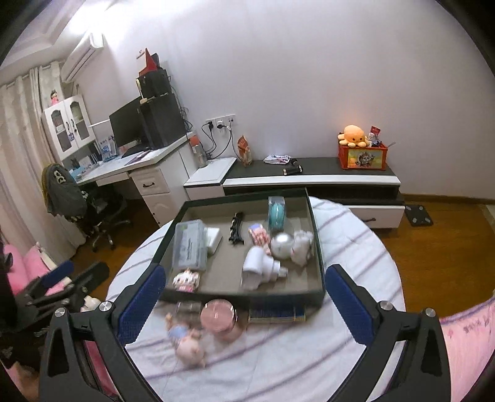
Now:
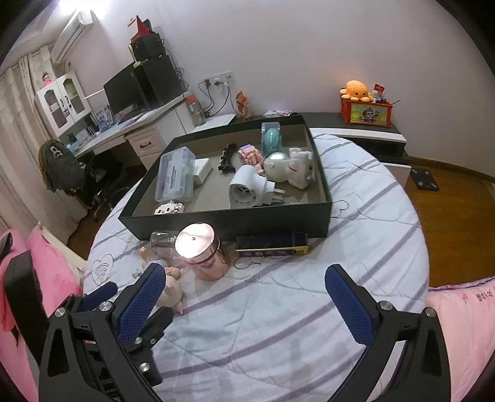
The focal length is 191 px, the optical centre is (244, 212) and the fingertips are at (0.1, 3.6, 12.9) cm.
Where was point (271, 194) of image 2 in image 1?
[277, 273]
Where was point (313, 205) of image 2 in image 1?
[311, 294]
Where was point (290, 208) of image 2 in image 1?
[293, 294]
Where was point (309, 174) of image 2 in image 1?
[309, 253]
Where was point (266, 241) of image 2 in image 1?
[272, 313]
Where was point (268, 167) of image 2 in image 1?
[275, 249]
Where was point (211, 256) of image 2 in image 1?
[228, 327]
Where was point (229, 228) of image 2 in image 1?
[243, 302]
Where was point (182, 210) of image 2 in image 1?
[198, 280]
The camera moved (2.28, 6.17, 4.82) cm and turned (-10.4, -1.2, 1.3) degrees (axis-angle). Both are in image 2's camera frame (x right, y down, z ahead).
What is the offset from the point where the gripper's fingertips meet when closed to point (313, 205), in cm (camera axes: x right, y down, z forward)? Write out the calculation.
Same point in image 1: (311, 294)
Lens distortion: too large to triangulate
Depth ≈ 16.7 cm
Right of the camera ≈ 6.4 cm
Down from the camera ≈ -0.6 cm
Offset = (right, down, depth) - fingertips = (6.4, -0.6, 16.7) - (0.1, 3.6, 12.9) = (6.3, -4.2, 3.8) cm
Between the fingers? no
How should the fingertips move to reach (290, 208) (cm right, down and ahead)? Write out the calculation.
Same point in image 1: (293, 294)
Lens distortion: too large to triangulate
Depth ≈ 17.3 cm
Right of the camera = (x - centre x) × depth / focal length = (290 - 244) × 17.3 / 191 = 4.2 cm
Down from the camera = (y - centre y) × depth / focal length = (208 - 212) × 17.3 / 191 = -0.4 cm
Offset = (right, down, depth) - fingertips = (4.2, -0.4, 17.3) - (0.1, 3.6, 12.9) = (4.1, -4.0, 4.4) cm
Between the fingers? no
